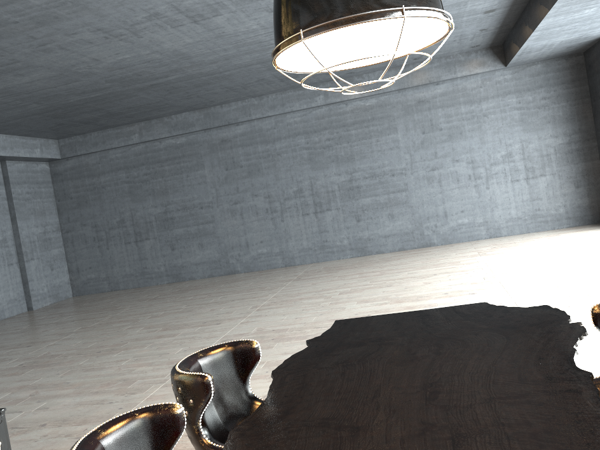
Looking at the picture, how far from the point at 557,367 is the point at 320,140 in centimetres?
1208

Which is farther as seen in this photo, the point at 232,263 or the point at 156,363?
the point at 232,263

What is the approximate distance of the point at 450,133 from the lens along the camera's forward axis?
43.4ft

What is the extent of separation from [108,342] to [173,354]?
6.37 feet

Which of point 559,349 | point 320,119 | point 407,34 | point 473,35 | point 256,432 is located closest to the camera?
point 256,432

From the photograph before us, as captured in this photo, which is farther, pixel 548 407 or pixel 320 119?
pixel 320 119

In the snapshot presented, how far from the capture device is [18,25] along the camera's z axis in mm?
6781

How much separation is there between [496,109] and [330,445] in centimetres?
1251

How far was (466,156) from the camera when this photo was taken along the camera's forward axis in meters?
13.2

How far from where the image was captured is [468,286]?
8.32m

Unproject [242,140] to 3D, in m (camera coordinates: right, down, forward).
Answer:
(-1.47, -2.17, 14.33)

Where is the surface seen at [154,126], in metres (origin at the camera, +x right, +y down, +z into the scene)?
(-3.81, -2.56, 14.62)

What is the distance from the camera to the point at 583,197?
1276 centimetres

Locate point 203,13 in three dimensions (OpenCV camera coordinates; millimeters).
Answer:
(-1292, -2825, 7448)

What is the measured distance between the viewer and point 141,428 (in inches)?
72.5

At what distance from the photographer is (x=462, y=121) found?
13.2 m

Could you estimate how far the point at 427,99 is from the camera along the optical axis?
13291 mm

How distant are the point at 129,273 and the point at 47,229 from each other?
249 cm

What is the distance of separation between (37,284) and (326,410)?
1413cm

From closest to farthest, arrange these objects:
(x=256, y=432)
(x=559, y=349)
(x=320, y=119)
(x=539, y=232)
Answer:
(x=256, y=432)
(x=559, y=349)
(x=539, y=232)
(x=320, y=119)

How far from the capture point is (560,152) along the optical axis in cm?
1279

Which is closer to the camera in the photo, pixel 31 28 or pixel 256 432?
pixel 256 432

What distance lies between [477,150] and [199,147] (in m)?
6.88
